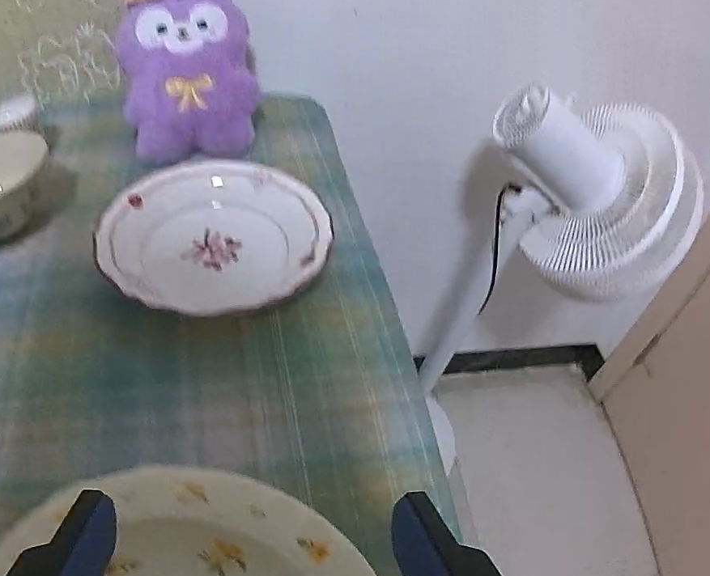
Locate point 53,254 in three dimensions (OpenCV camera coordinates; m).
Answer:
(-0.247, -0.036, 0.361)

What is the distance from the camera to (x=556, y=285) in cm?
61.2

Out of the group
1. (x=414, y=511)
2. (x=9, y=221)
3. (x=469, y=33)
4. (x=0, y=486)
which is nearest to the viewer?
(x=414, y=511)

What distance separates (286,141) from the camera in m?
0.514

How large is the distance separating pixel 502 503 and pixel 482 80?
0.871 metres

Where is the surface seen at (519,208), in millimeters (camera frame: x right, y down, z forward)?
(214, -107, 618)

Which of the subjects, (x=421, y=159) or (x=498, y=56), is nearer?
(x=498, y=56)

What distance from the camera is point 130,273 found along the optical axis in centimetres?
33.3

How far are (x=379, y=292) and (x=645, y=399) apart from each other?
104.7 centimetres

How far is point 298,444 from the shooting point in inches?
11.14

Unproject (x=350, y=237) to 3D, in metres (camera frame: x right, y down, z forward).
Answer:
(-0.003, -0.042, 0.420)

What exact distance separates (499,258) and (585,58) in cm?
35.0

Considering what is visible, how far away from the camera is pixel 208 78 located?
43.9cm

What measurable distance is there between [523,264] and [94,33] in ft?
2.770

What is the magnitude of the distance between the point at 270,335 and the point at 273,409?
5.8cm

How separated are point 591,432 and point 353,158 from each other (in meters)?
0.974

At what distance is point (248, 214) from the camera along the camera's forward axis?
1.345 ft

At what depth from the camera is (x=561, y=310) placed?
44.71 inches

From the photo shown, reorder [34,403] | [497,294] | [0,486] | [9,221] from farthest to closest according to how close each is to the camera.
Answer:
1. [497,294]
2. [9,221]
3. [34,403]
4. [0,486]

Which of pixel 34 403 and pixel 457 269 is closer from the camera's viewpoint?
pixel 34 403

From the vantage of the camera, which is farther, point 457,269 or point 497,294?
point 497,294

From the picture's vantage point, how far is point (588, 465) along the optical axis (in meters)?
1.129

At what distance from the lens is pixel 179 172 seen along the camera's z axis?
15.87 inches
